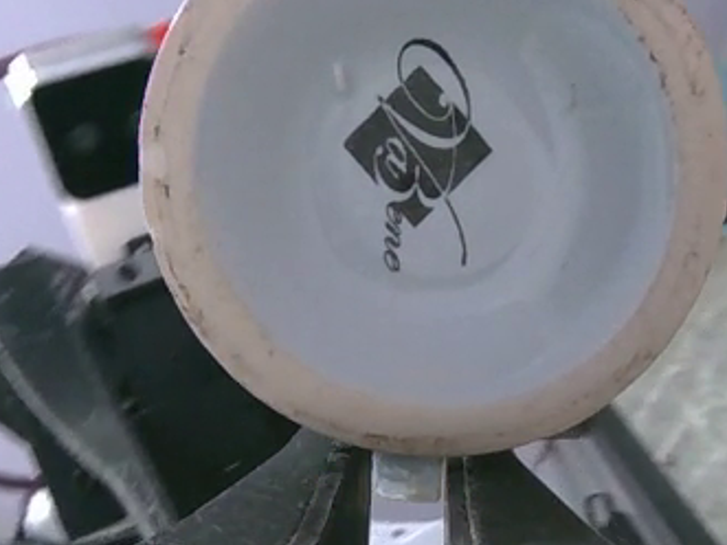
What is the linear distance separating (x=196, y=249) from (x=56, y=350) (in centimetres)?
14.0

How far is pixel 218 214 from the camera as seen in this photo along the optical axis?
3.95 inches

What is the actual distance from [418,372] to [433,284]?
11 mm

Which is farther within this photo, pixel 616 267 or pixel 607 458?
pixel 607 458

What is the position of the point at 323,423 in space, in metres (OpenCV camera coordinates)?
(-0.005, 0.018, 0.104)

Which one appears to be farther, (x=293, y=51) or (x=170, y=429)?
(x=170, y=429)

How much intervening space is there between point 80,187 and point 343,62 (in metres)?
0.19

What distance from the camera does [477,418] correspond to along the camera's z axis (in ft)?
0.33

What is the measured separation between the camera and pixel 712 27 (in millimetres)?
772

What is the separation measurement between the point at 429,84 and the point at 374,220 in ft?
0.06

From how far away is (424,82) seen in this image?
98mm

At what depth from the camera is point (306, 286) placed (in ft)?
0.34

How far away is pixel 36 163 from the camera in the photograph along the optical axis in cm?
79.3

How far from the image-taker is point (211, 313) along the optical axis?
0.10 metres

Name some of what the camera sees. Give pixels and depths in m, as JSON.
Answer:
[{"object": "dark printed logo", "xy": [420, 163], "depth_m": 0.100}]

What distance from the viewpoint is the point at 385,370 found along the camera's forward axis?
0.10m

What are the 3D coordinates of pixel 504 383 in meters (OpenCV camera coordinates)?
(0.017, 0.013, 0.101)
